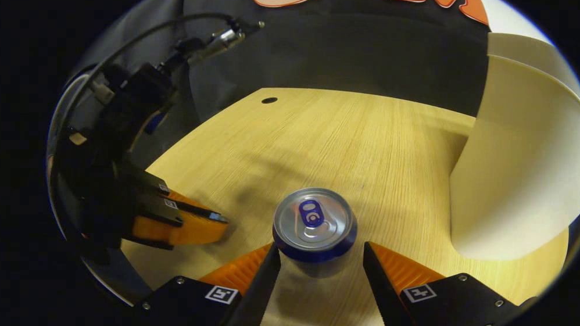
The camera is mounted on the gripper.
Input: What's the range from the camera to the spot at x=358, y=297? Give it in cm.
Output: About 13.7 centimetres
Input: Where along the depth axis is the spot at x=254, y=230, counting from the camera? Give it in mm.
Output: About 236 millimetres
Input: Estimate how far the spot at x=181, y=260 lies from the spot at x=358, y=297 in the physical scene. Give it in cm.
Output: About 24.9 centimetres
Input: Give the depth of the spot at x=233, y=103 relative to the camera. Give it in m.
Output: About 0.676 metres
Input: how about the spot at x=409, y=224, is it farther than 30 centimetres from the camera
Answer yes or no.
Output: No
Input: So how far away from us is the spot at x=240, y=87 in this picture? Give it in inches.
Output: About 26.4 inches
